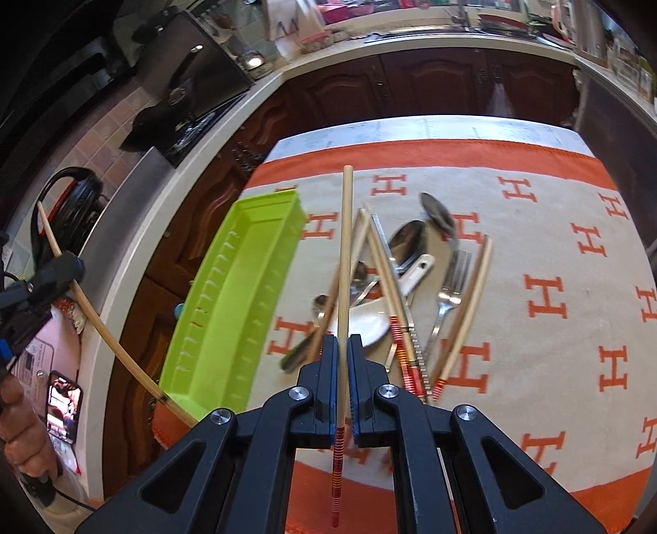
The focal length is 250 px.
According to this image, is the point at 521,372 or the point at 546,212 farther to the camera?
the point at 546,212

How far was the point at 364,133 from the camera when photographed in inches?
16.31

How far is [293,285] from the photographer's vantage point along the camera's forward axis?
0.956ft

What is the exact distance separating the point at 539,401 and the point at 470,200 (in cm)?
23.3

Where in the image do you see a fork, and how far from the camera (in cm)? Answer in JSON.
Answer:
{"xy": [449, 283], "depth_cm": 22.7}

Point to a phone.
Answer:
[63, 406]

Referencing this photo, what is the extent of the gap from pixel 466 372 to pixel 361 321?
106 millimetres

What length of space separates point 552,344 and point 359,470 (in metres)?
0.206

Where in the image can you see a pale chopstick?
[345, 246]

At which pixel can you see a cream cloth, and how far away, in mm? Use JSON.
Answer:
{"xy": [554, 255], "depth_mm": 196}

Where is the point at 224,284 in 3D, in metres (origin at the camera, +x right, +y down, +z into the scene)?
(-0.164, 0.003, 0.332)

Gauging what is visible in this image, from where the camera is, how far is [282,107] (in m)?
0.719

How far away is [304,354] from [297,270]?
0.106 metres

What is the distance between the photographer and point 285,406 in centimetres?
7.1

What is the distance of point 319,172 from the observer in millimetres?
385

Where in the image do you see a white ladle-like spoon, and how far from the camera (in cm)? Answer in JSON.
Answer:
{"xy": [369, 321], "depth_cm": 22.9}

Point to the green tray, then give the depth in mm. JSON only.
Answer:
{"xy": [234, 295], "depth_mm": 316}

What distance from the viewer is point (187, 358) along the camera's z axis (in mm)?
274

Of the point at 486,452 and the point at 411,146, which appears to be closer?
the point at 486,452

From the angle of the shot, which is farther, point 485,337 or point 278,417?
point 485,337

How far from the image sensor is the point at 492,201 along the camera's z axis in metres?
0.252

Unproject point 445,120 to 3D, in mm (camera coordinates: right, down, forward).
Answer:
(194, -299, 366)

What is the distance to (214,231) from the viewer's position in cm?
53.4
